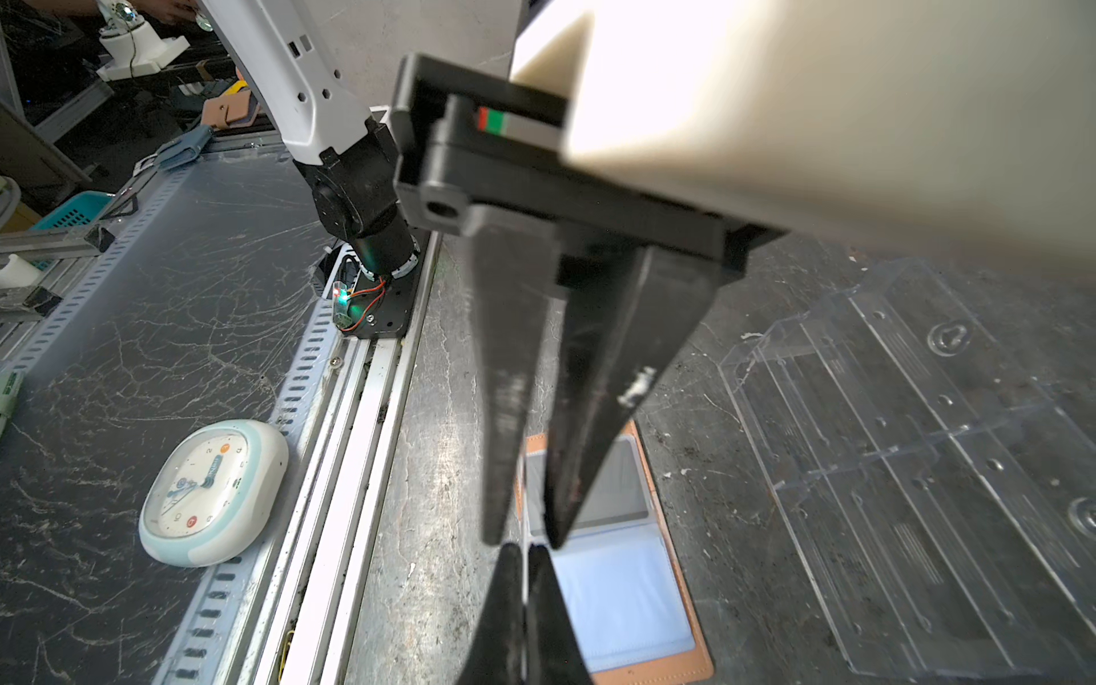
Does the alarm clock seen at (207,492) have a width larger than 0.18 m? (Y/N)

N

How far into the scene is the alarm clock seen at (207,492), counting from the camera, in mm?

about 294 mm

